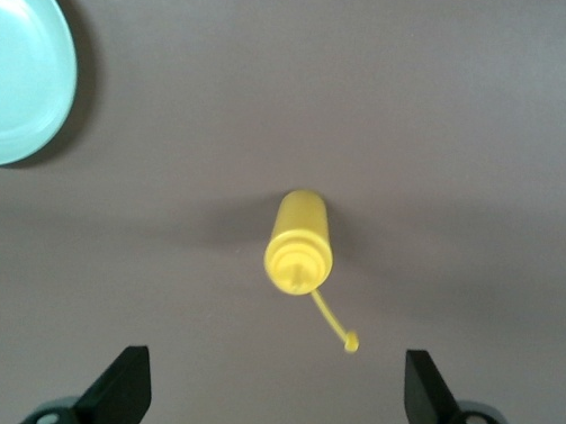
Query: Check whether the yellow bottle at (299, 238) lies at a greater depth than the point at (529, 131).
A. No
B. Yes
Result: A. No
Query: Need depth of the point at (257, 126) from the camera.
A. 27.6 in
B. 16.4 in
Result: B. 16.4 in
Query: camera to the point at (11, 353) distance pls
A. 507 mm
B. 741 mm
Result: A. 507 mm
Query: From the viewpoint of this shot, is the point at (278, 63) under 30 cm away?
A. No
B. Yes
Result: A. No
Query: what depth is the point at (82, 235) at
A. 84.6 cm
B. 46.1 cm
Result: B. 46.1 cm
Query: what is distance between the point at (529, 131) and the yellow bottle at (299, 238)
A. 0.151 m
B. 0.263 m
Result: B. 0.263 m
